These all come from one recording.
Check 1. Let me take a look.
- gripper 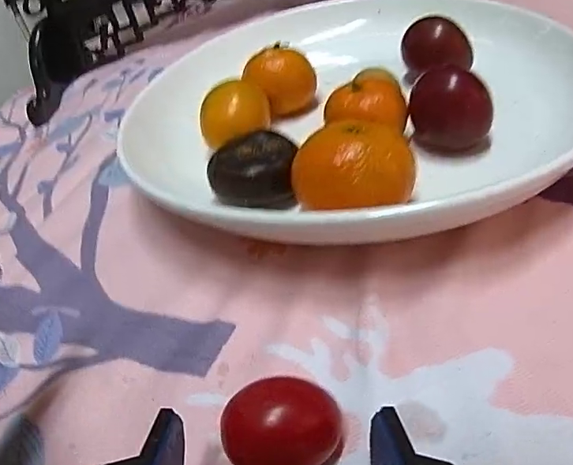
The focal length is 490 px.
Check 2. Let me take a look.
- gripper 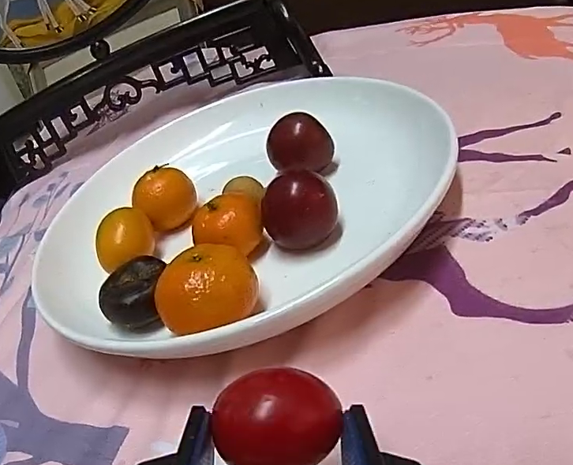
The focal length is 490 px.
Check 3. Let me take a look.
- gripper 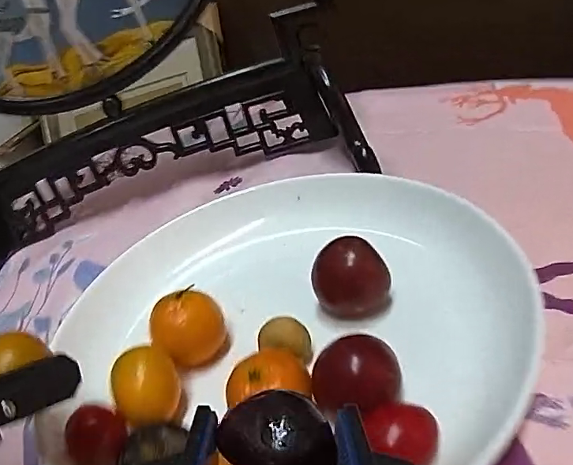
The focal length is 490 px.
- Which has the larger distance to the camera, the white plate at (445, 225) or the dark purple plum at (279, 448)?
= white plate
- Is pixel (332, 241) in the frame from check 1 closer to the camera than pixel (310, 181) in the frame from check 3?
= yes
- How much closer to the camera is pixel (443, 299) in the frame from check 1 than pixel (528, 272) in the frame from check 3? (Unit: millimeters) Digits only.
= 42
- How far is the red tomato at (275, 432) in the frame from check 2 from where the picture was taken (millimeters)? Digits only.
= 104
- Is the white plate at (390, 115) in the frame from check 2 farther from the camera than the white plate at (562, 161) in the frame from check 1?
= yes
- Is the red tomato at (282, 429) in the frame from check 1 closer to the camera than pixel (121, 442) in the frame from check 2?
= yes
